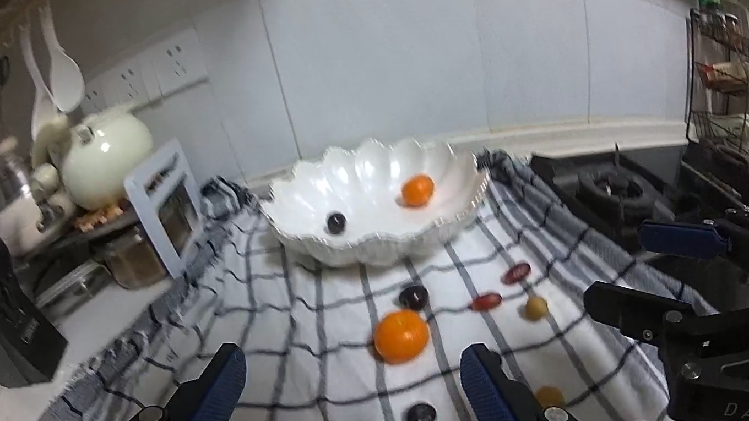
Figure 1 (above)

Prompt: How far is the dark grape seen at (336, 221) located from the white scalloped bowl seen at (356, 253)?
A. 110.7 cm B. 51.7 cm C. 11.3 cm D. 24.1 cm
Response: C. 11.3 cm

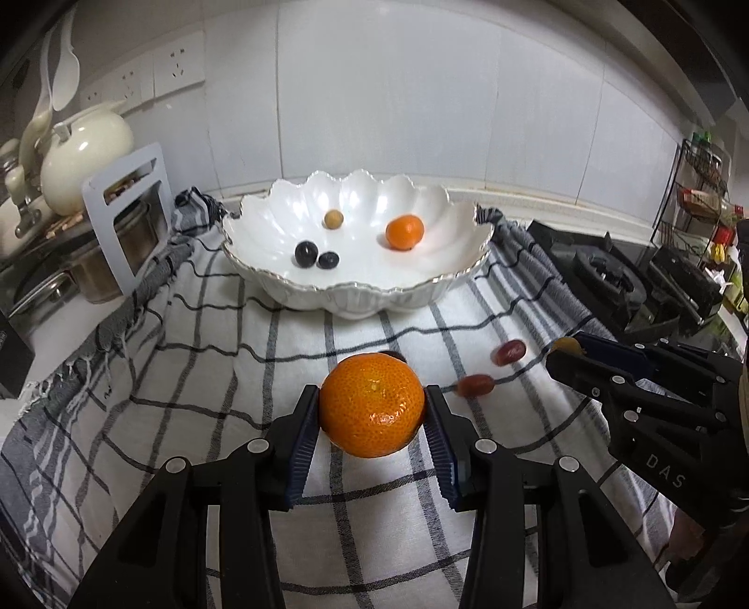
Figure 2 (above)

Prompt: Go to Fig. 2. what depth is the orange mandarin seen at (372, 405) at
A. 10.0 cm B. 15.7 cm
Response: A. 10.0 cm

